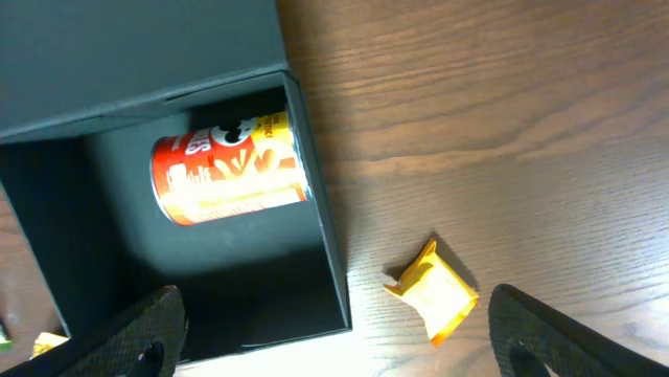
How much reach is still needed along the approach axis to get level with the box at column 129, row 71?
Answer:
Approx. 14.8 centimeters
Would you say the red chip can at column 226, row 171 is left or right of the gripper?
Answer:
Left
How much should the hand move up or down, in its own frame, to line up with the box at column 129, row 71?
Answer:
4.9 centimeters up
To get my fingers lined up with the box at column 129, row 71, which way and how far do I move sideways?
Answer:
12.7 centimeters to the left
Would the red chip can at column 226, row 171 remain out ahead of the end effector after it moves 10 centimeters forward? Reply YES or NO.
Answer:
YES
